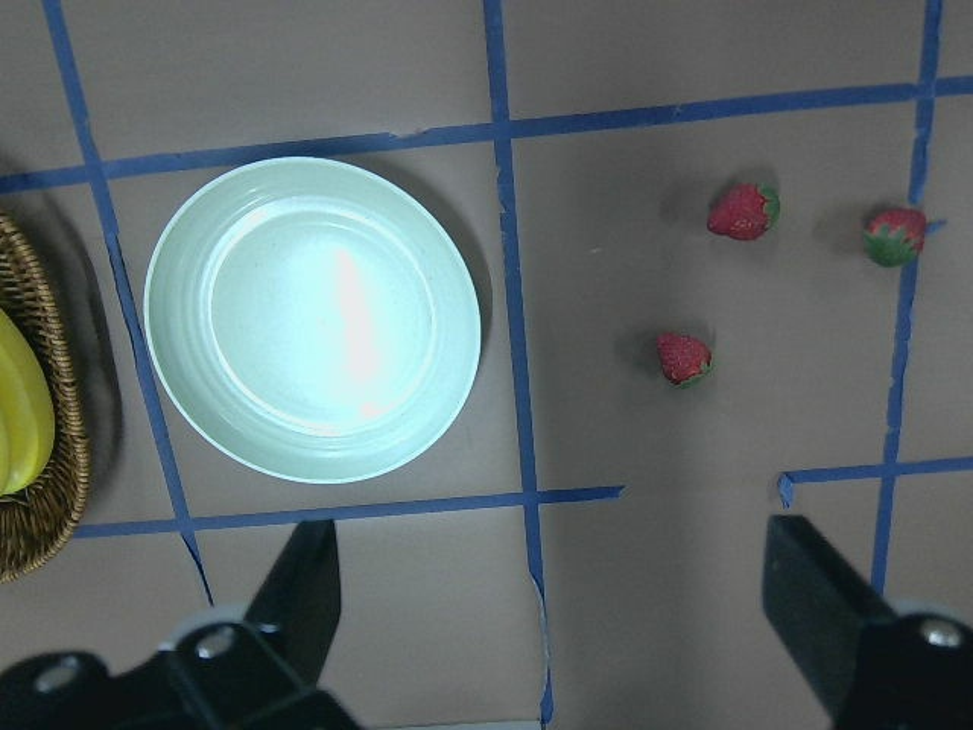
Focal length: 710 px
Along the viewing direction, how far away is the strawberry at pixel 745,213 (cm)? Round it. Return JSON.

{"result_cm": 39}

How far is the plate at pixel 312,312 from my fingertips (cm)? Round it. Return JSON.

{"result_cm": 31}

Shift needed to aim at the strawberry at pixel 745,213, excluding any forward motion (cm)? Round it. Return JSON. Use signs: + is right and up.

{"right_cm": 12, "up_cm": 7}

